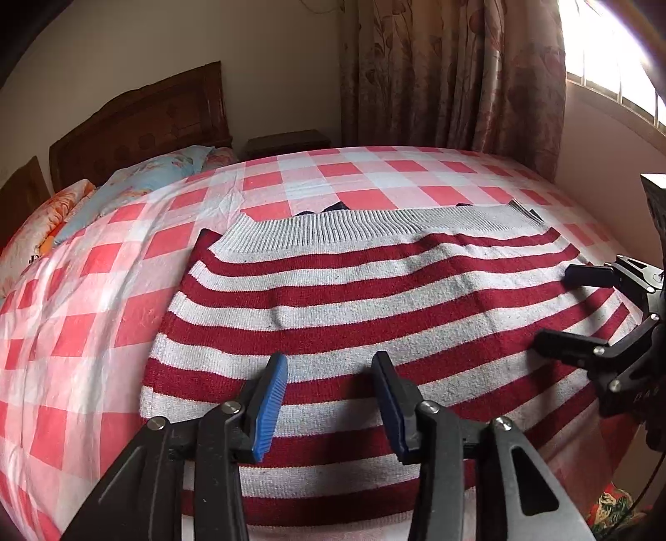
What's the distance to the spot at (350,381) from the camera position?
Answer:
0.120 m
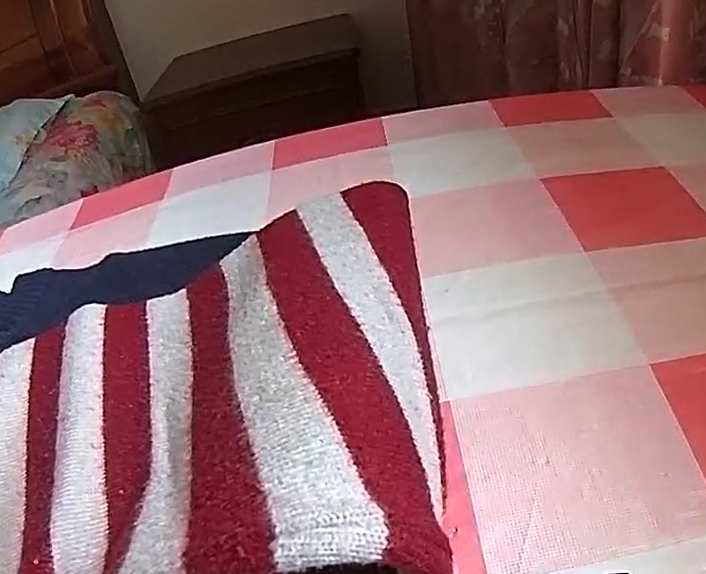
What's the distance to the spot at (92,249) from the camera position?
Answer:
0.284 m
